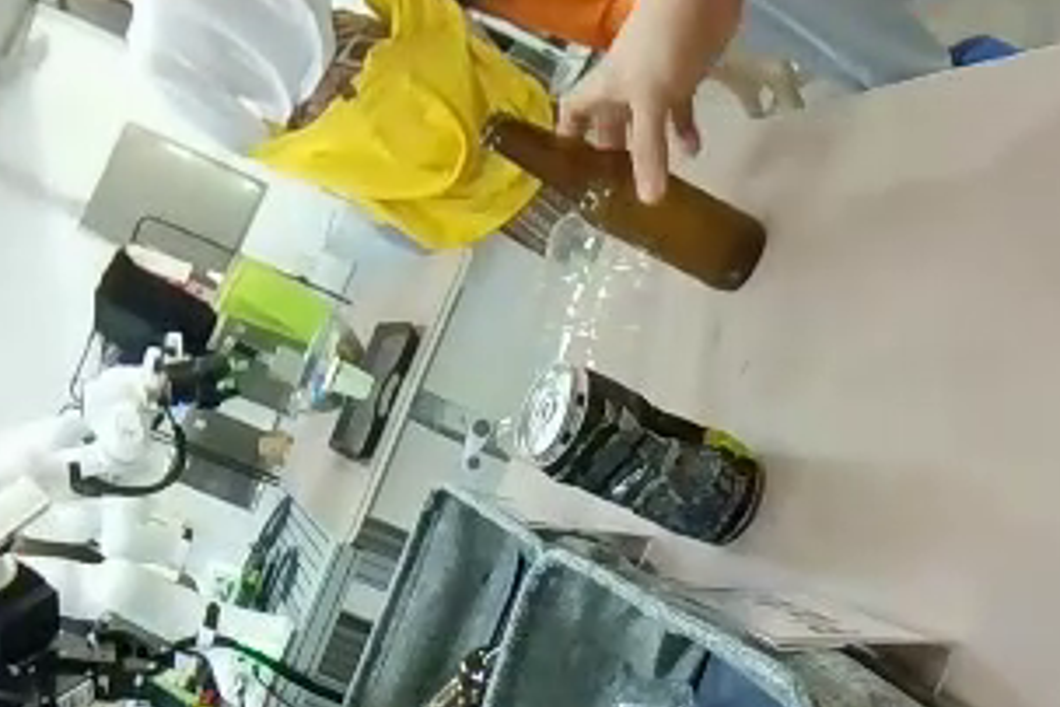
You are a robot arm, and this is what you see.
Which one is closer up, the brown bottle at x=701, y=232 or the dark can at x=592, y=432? dark can
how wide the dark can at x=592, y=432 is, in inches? 2.1
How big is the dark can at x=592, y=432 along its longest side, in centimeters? 13.6
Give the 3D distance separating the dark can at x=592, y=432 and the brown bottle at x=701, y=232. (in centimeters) 21.7
